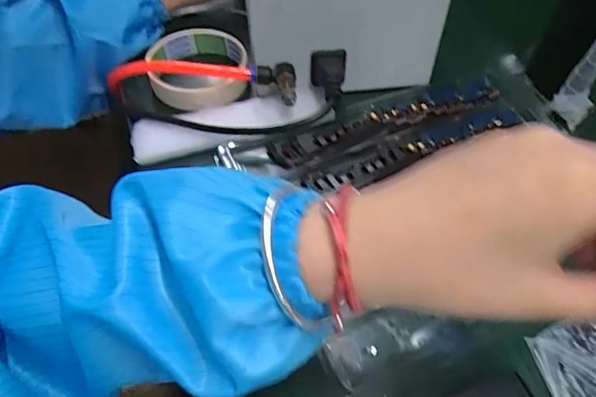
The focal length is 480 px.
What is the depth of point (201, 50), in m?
0.40
